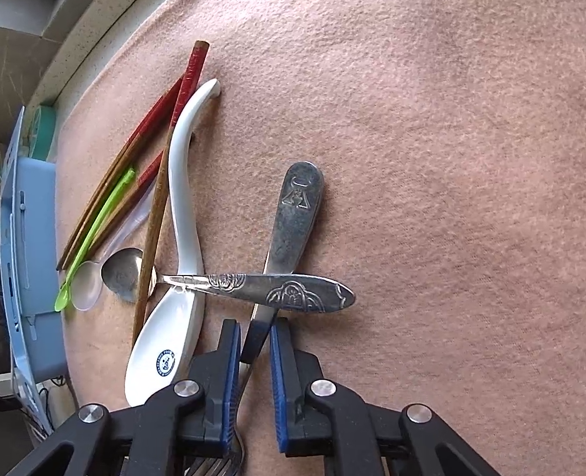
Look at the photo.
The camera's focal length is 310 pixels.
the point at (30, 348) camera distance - 20.9 cm
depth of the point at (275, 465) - 11.6 cm
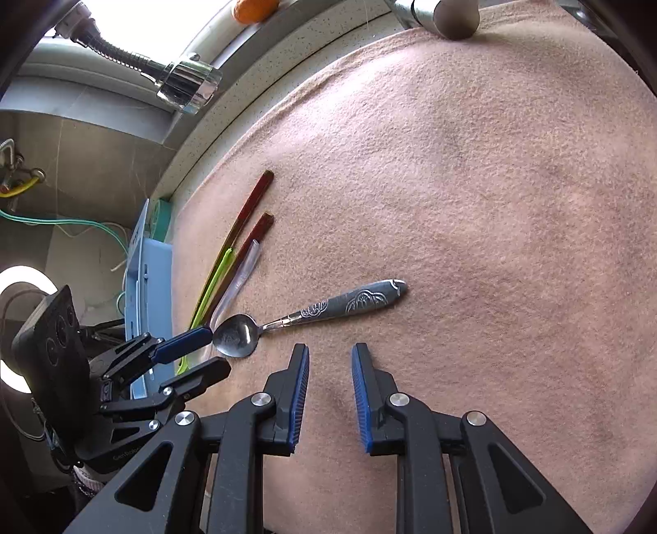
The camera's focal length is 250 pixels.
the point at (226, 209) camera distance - 22.1 cm
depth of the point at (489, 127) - 8.7 cm
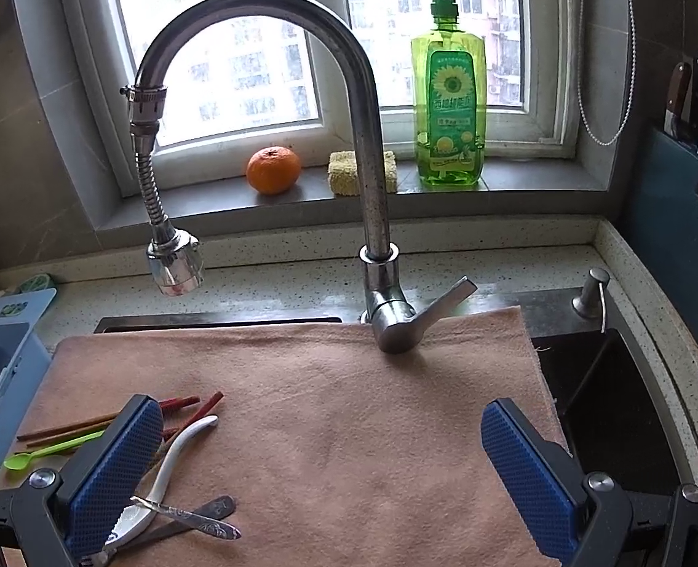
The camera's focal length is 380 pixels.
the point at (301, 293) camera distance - 47.6 cm
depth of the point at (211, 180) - 56.9 cm
